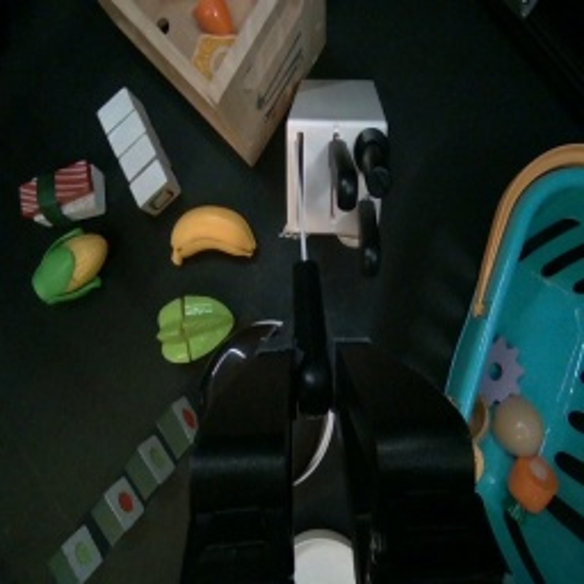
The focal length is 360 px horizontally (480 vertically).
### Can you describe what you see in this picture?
My black gripper is over a dark surface by a white knife block with black-handled tools, with toy food such as a banana, corn and a green fruit to the left, a wooden box at the top and a teal basket on the right.

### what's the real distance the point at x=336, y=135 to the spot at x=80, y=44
About 349 mm.

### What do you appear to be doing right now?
Moving a knife at the knife block

